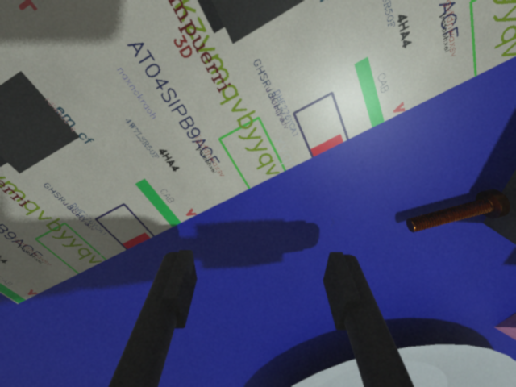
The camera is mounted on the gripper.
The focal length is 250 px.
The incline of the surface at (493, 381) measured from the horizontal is 21°.
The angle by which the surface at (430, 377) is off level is 0°.
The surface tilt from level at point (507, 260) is 0°.
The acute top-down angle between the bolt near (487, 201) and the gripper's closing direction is 17°.
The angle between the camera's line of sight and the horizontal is 62°.
